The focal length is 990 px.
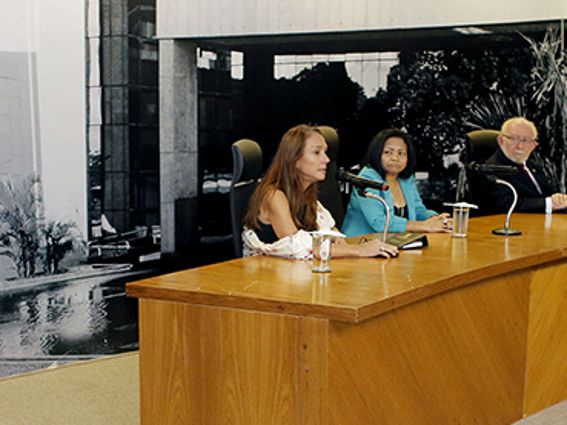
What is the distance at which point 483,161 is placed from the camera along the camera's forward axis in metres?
5.44

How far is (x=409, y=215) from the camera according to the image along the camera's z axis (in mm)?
5067

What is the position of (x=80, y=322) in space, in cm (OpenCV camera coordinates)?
(-111, 61, 542)

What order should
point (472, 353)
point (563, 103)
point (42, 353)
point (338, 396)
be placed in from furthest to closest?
point (563, 103), point (42, 353), point (472, 353), point (338, 396)

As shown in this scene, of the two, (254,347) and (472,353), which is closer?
(254,347)

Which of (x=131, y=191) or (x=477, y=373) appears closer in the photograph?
(x=477, y=373)

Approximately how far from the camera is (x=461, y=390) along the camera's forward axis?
3704 millimetres

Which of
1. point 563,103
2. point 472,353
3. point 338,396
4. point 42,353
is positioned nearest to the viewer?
point 338,396

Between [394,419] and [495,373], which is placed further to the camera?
[495,373]

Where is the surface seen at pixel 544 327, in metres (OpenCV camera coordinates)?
(1.12, 0.50, 4.23)

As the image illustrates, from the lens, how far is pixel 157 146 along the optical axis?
19.0 feet

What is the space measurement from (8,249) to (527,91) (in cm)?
380

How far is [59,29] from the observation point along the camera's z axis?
5.20 metres

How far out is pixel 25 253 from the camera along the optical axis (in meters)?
5.11

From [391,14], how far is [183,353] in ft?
13.2

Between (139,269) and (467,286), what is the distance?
2.51 m

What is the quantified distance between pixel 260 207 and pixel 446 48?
326 cm

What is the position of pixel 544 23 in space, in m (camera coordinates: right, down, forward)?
(1.84, -1.33, 6.96)

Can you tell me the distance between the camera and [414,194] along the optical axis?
5112 millimetres

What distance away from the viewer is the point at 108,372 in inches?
204

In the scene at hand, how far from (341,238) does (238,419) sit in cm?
95

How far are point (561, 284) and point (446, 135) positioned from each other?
2.74 metres

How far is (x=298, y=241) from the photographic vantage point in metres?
3.77
